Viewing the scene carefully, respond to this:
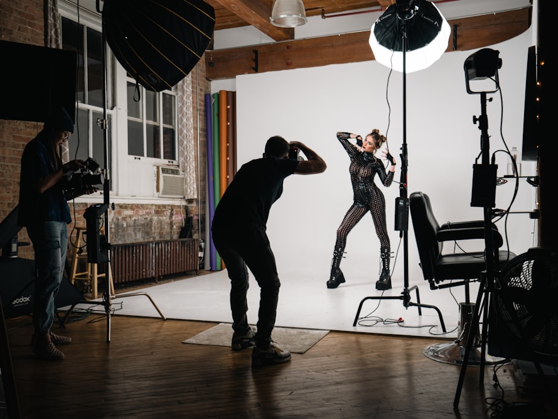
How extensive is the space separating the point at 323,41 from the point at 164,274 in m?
3.84

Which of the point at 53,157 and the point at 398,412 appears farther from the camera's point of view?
the point at 53,157

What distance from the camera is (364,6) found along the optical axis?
7.35m

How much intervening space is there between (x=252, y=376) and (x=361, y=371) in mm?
591

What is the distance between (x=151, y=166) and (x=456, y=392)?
18.1 feet

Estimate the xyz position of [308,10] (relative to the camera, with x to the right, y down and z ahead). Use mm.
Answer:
(411, -2781, 7493)

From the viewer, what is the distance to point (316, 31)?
7.67m

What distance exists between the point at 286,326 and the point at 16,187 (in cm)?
288

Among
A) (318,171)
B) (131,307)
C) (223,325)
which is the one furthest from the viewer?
(131,307)

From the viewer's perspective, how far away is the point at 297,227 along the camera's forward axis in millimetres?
7591

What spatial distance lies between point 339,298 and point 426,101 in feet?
9.72

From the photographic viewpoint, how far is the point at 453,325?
404 centimetres

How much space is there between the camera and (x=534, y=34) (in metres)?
5.11

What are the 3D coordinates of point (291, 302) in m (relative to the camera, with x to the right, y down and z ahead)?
(0.12, 0.90, 5.21)

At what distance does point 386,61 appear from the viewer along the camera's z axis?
4.74 m

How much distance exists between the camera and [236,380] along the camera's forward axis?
277cm

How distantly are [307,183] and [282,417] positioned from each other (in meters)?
5.40

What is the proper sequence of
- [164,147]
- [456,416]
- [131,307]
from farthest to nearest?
1. [164,147]
2. [131,307]
3. [456,416]

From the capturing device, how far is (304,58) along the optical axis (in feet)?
24.9

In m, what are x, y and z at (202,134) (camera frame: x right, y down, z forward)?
(-1.17, -1.14, 8.12)

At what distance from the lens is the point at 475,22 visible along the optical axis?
6779 mm

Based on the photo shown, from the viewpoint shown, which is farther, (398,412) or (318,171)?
(318,171)

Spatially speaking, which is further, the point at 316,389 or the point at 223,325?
the point at 223,325
